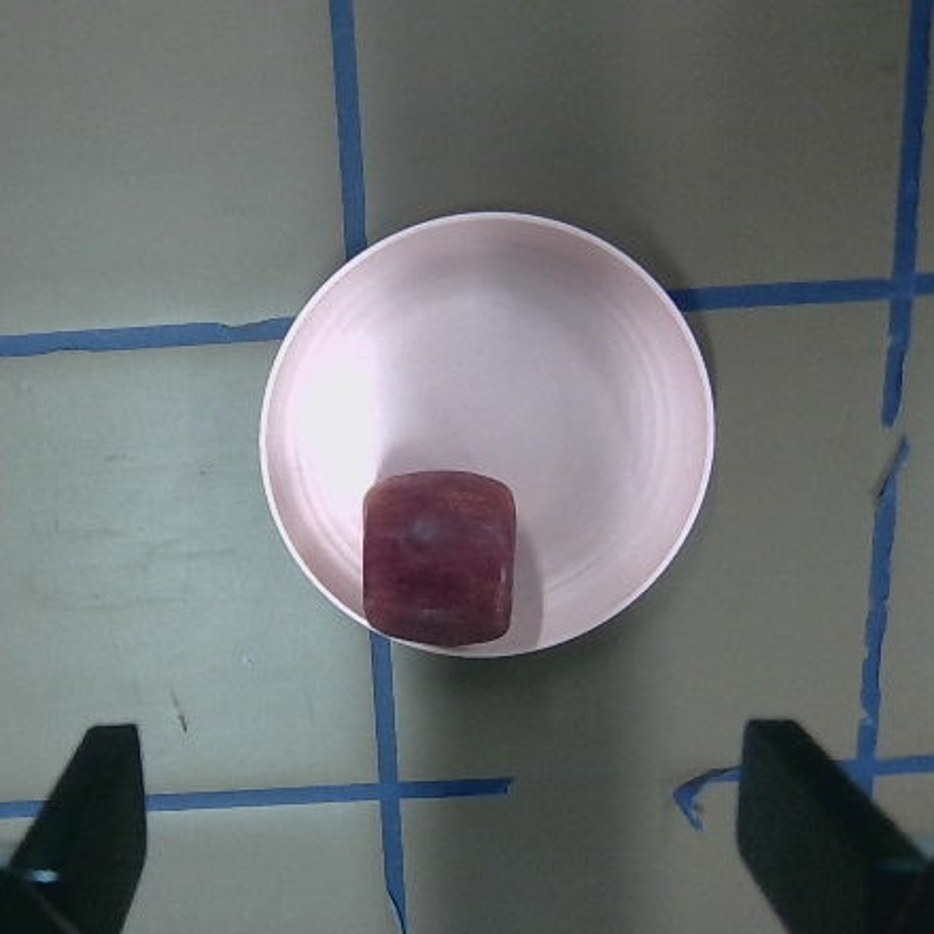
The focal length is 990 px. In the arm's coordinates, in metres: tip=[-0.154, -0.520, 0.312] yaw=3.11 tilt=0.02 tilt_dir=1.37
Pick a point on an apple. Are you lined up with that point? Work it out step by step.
Apple: pixel (438, 555)
Where the gripper would land: (410, 440)
Gap right in the picture ≈ 0.009 m
Gap up in the picture ≈ -0.035 m
Picture right, in the arm's axes = (cos(yaw), sin(yaw)) = (cos(3.11), sin(3.11)) = (-1.000, 0.032)
Picture up, in the arm's axes = (-sin(yaw), cos(yaw)) = (-0.032, -1.000)
Move = gap right × picture right + gap up × picture up = 0.009 × (-1.000, 0.032) + (-0.035) × (-0.032, -1.000) = (-0.008, 0.035) m
New position = tip + move = (-0.154, -0.520) + (-0.008, 0.035) = (-0.162, -0.485) m
Distance to move = √((-0.008)² + 0.035²) = 0.036 m
Lined up (within 0.02 m)? 0.036 ≥ 0.02, so no
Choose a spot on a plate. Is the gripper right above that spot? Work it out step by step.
Plate: pixel (499, 351)
Where the gripper would land: (410, 440)
Gap right in the picture ≈ 0.040 m
Gap up in the picture ≈ 0.039 m
Picture right, in the arm's axes = (cos(yaw), sin(yaw)) = (cos(3.11), sin(3.11)) = (-1.000, 0.032)
Picture up, in the arm's axes = (-sin(yaw), cos(yaw)) = (-0.032, -1.000)
Move = gap right × picture right + gap up × picture up = 0.040 × (-1.000, 0.032) + 0.039 × (-0.032, -1.000) = (-0.041, -0.038) m
New position = tip + move = (-0.154, -0.520) + (-0.041, -0.038) = (-0.195, -0.558) m
Distance to move = √((-0.041)² + (-0.038)²) = 0.056 m
Lined up (within 0.02 m)? 0.056 ≥ 0.02, so no
